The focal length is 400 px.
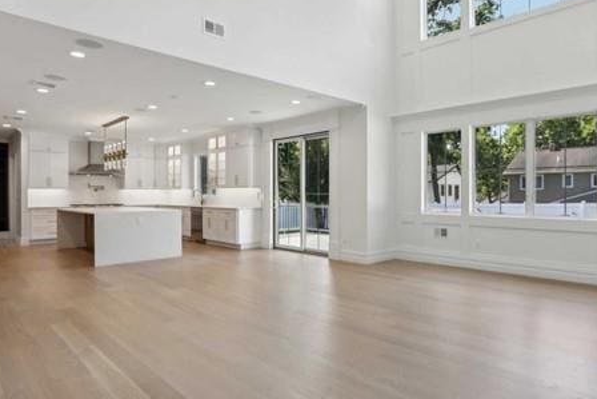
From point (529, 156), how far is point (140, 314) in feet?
17.5

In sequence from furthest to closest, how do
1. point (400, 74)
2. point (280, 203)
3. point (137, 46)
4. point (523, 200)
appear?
point (280, 203) > point (400, 74) > point (523, 200) > point (137, 46)

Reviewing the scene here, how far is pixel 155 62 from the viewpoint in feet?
15.4

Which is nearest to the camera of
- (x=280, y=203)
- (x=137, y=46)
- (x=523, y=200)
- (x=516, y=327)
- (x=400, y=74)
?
(x=516, y=327)

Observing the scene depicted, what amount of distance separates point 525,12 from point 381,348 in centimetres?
527

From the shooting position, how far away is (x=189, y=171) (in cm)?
1140

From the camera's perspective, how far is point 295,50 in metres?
5.64

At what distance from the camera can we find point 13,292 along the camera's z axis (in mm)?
5102

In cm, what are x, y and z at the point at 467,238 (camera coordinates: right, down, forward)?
(265, 61, 616)

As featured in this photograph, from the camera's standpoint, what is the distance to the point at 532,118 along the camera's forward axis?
17.9 feet

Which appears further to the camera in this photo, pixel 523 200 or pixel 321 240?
pixel 321 240

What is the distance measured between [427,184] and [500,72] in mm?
2083

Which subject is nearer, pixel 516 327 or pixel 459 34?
pixel 516 327

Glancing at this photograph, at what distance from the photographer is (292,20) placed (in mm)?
5602

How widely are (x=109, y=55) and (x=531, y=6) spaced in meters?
5.60

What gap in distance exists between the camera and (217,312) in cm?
407

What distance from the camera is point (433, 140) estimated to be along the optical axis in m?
6.71

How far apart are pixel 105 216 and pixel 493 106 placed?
6336 mm

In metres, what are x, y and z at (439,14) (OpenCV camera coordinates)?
(2.39, -3.14, 6.63)

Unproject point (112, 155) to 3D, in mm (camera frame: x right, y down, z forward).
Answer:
(-4002, -962, 9163)

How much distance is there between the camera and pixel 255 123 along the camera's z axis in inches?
347

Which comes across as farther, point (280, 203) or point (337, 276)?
point (280, 203)

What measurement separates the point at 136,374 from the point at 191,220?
8.11 m
